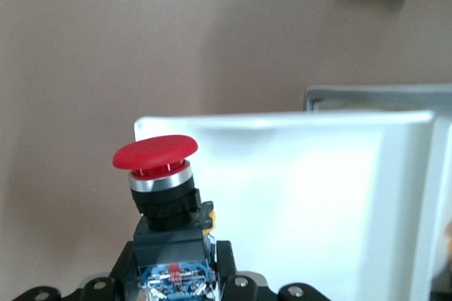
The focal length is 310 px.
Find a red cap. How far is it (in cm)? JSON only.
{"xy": [158, 156], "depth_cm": 13.5}
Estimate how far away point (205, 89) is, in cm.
38.3
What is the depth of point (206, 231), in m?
0.140
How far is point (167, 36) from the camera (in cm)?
36.7
